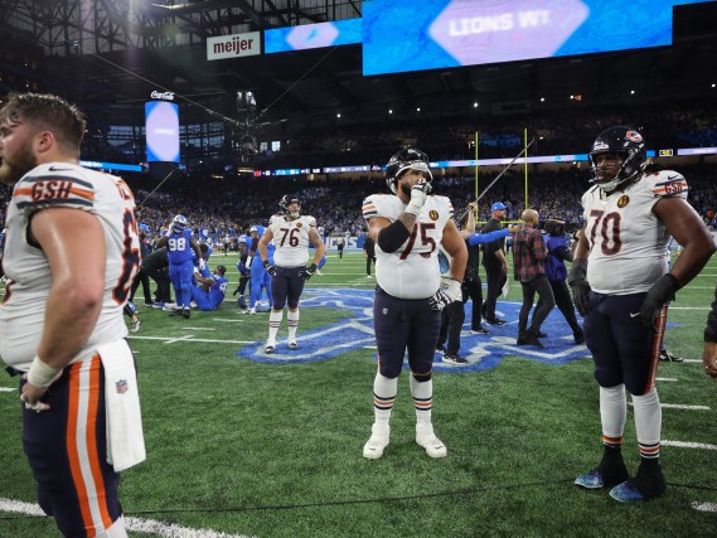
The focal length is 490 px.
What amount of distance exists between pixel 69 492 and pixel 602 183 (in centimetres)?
328

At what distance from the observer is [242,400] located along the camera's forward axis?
5.07 meters

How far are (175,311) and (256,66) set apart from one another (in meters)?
29.3

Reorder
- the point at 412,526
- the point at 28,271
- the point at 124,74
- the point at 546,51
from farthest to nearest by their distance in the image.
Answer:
1. the point at 124,74
2. the point at 546,51
3. the point at 412,526
4. the point at 28,271

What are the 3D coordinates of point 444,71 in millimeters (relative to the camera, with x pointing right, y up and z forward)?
(5126, 11841, 29145)

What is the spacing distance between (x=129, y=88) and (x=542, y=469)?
5403 centimetres

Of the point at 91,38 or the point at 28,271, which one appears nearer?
the point at 28,271

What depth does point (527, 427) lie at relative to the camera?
4.23 m

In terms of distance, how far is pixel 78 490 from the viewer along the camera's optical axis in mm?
1687

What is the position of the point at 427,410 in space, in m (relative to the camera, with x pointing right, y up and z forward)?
(0.55, -1.12, 3.85)

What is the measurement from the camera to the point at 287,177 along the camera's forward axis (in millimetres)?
53739

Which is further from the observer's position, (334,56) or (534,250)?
(334,56)

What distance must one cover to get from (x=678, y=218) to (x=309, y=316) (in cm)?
780

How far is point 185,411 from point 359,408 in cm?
170

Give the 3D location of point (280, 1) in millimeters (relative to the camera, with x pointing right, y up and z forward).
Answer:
(-5774, 19727, 35985)

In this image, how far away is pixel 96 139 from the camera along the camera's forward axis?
52.4 meters

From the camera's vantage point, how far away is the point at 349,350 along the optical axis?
7.05 m

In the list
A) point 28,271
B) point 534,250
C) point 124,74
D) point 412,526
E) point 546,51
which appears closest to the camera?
point 28,271

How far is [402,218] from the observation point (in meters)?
3.26

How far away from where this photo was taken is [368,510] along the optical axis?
9.75ft

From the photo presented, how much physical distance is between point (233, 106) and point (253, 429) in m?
47.3

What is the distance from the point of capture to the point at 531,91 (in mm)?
40591

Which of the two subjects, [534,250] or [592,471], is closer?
[592,471]
